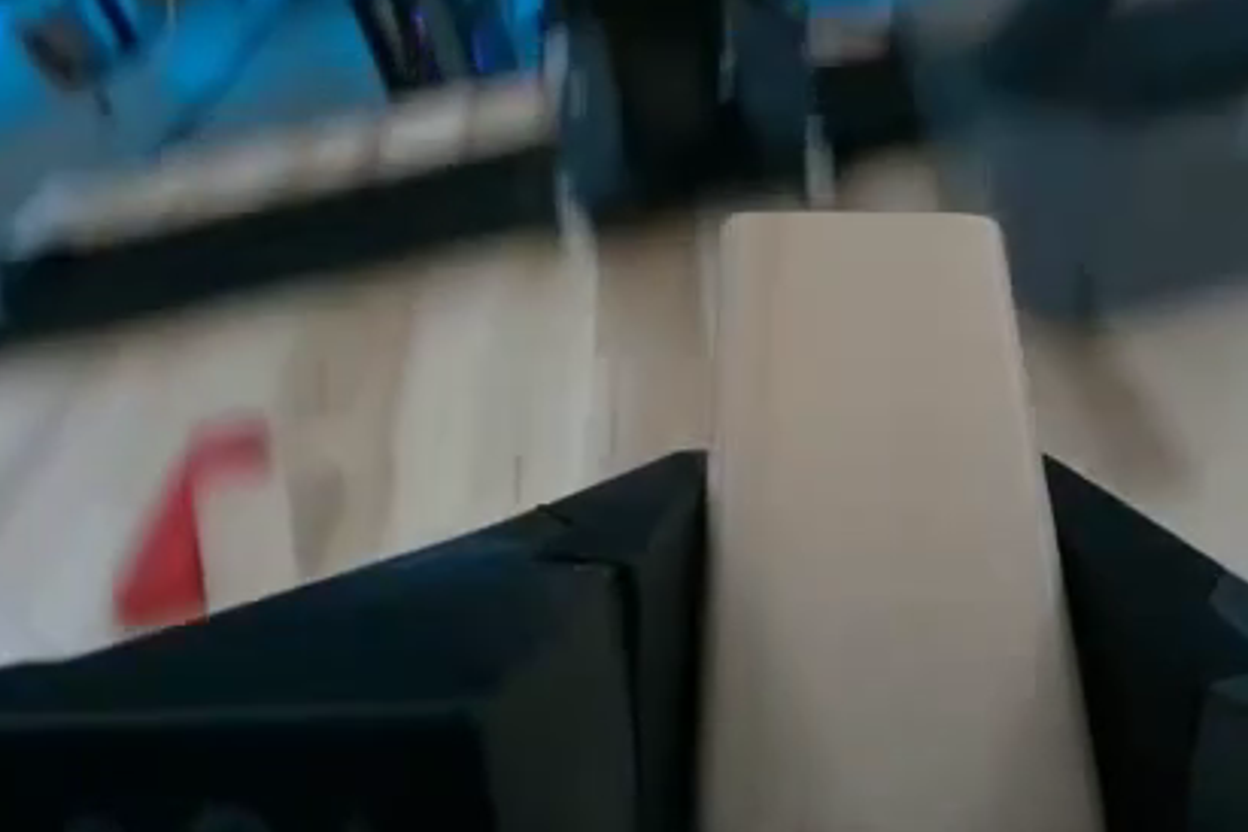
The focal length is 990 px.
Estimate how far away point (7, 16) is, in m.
3.67
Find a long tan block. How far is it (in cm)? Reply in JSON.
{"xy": [872, 505], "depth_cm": 8.5}
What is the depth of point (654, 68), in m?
0.41
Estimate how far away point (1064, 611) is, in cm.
7.9
